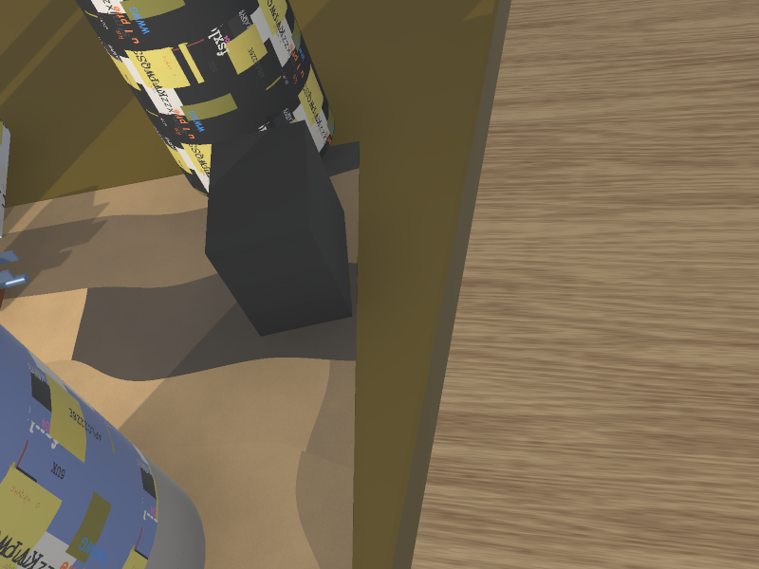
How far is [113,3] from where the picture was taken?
12.78 inches

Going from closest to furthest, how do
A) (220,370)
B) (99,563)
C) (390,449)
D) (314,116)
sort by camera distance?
(99,563) → (390,449) → (220,370) → (314,116)

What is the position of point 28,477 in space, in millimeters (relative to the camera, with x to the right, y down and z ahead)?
(-94, 52, 220)

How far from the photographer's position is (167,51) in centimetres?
34.1

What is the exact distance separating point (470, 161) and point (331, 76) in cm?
11.0

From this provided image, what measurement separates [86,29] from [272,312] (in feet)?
1.05

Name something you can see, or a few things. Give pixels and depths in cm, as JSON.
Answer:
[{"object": "block", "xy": [278, 229], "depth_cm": 31.9}]

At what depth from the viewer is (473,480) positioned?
1.07 metres

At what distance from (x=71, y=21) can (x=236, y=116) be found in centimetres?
27.5

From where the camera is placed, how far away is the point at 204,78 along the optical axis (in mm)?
353

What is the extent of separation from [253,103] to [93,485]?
19.1 centimetres

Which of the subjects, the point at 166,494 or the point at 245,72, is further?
the point at 245,72

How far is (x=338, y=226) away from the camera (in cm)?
37.6

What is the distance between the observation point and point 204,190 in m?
0.42

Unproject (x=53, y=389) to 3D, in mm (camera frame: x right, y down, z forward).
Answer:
(-96, 31, 242)

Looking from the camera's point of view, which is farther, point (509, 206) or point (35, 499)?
point (509, 206)

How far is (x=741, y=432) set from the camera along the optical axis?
1.02 meters

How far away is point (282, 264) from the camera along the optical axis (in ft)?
1.08
